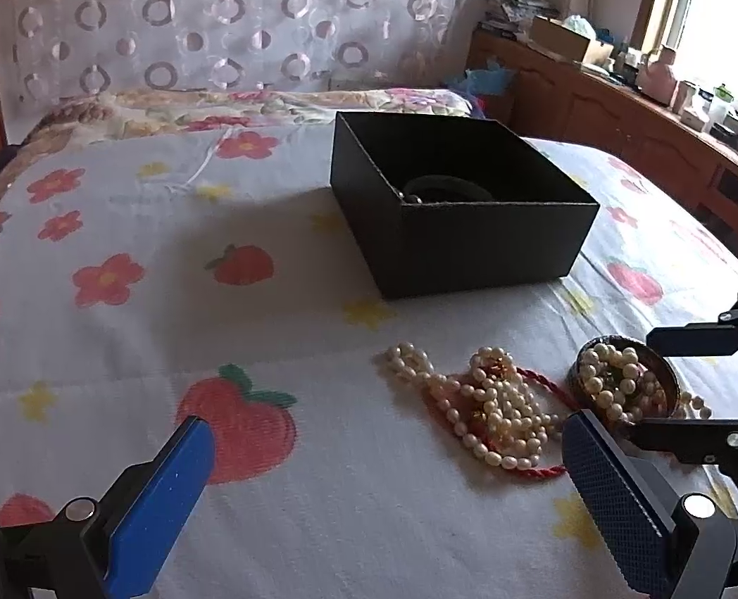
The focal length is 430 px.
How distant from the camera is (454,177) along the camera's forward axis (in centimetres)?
31.9

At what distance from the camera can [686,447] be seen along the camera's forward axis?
5.36 inches

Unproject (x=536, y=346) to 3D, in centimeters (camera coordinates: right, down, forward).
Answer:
(8.6, 2.4, 21.0)

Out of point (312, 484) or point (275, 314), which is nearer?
point (312, 484)

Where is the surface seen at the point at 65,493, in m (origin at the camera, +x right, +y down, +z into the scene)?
(-0.114, 0.072, 0.121)

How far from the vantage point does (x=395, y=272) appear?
0.208 m

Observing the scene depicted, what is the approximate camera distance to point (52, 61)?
1357 mm

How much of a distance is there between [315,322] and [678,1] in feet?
7.471

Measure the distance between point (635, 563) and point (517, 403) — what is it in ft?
0.380

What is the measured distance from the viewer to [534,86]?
1677 millimetres

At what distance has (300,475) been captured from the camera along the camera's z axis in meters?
0.147

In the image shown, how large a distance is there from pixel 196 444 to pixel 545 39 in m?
2.064

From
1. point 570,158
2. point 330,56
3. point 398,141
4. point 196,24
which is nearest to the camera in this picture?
point 398,141

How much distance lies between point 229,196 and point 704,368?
0.334 meters

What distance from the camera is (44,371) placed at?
157 millimetres

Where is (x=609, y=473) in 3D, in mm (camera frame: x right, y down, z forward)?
(53, 39, 80)

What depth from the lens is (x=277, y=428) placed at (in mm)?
160

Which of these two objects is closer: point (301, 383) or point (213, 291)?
point (301, 383)

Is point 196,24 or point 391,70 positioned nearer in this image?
point 196,24

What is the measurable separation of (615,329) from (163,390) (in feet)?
0.794

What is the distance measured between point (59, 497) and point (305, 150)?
12.11 inches

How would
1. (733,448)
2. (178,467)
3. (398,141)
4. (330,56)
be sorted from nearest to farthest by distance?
(178,467), (733,448), (398,141), (330,56)

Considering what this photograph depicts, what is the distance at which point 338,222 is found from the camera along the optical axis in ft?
0.883
